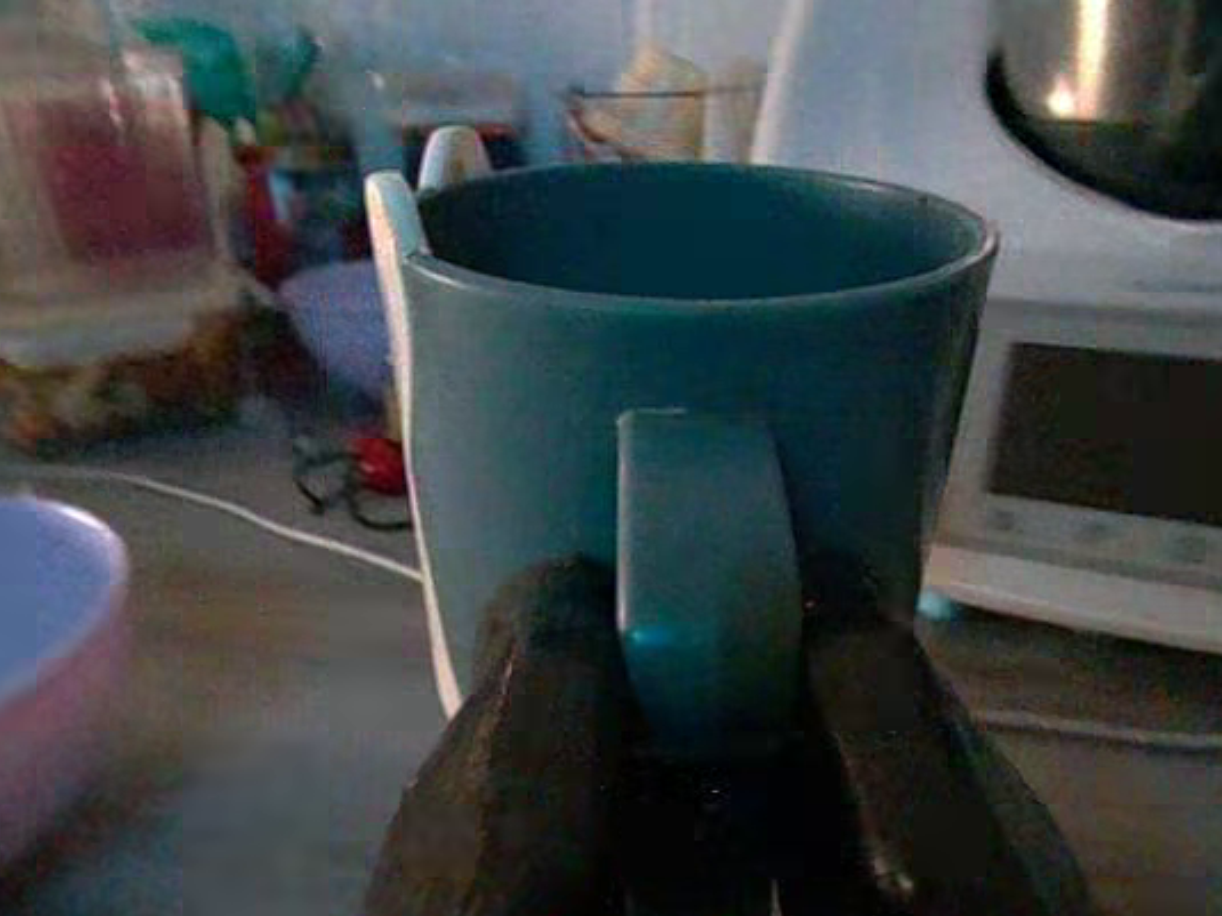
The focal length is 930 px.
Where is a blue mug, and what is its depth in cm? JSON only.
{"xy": [684, 375], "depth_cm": 8.7}
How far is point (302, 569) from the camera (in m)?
0.36
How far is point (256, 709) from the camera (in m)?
0.28
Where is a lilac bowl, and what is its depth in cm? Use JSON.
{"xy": [55, 581], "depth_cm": 24.0}
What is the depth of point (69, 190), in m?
0.49
